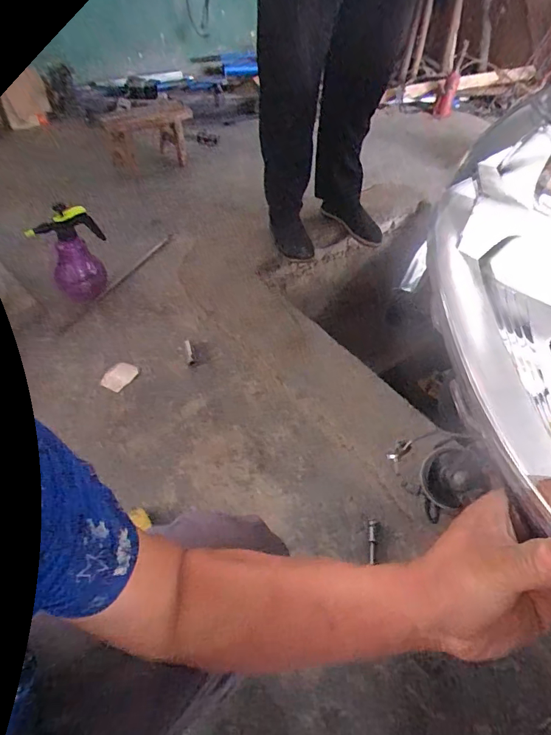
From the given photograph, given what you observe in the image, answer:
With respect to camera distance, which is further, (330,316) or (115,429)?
(330,316)

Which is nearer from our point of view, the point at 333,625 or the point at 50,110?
the point at 333,625

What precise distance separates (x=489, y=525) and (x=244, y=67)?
2529mm

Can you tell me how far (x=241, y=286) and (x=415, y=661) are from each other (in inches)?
39.14

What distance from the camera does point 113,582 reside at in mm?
295

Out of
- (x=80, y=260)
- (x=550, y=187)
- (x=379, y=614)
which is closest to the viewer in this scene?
(x=379, y=614)

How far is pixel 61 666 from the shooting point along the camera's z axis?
391 millimetres

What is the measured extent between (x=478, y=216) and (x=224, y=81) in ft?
7.529

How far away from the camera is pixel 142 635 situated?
0.331 meters

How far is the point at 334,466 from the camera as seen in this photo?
3.037 ft

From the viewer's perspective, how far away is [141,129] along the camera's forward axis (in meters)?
1.780

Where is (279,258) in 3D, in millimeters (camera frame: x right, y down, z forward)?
(13, -349, 1383)

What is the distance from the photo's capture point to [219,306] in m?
1.245

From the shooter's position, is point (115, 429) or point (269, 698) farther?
point (115, 429)

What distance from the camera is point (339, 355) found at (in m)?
1.105

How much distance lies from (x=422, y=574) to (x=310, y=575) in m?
0.085

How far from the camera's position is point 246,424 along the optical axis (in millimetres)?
990

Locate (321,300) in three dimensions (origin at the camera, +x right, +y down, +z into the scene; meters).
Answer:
(0.177, -0.257, 1.659)

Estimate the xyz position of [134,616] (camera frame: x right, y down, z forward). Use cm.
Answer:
(-10.7, 18.8, 32.4)

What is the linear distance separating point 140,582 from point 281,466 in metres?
0.617

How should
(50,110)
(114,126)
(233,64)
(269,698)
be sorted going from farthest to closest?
(233,64)
(50,110)
(114,126)
(269,698)

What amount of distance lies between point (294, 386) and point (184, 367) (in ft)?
0.921

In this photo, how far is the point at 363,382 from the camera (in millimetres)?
1049
